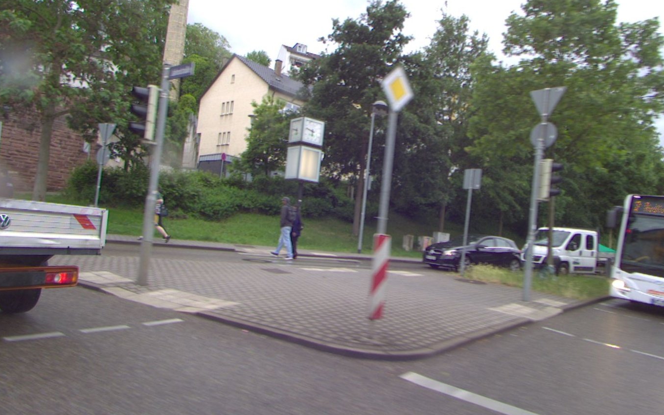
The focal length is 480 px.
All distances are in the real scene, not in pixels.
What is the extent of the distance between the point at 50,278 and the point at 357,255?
15.4m

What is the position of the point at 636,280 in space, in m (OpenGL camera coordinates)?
(7.58, -1.73, -11.50)

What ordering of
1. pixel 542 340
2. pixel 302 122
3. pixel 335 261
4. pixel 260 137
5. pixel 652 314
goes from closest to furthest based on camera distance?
pixel 542 340, pixel 652 314, pixel 335 261, pixel 302 122, pixel 260 137

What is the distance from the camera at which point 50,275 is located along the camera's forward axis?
16.3 ft

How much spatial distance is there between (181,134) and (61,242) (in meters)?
20.2

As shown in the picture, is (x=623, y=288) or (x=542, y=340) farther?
(x=623, y=288)

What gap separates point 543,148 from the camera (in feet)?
35.1

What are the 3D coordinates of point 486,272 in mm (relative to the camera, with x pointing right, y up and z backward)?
(4650, -1880, -14229)

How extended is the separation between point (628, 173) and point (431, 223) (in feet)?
43.5

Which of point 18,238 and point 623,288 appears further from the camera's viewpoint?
point 623,288

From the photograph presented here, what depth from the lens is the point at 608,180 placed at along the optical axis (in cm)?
2978

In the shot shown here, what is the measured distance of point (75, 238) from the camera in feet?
15.3

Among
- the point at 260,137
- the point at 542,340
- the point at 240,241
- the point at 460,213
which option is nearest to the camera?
the point at 542,340

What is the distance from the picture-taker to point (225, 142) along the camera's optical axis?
45672 millimetres

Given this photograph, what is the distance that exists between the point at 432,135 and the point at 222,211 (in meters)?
10.9

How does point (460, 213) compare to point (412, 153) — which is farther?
point (460, 213)

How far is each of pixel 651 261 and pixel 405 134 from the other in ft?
40.9

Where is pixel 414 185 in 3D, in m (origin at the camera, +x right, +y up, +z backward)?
(4.79, 1.20, -27.68)

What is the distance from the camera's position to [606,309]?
1175 centimetres

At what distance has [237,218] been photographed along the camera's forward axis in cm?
2561

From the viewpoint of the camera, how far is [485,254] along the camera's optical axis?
17.6 m

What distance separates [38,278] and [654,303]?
40.9ft

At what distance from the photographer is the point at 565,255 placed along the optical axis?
19.7 meters
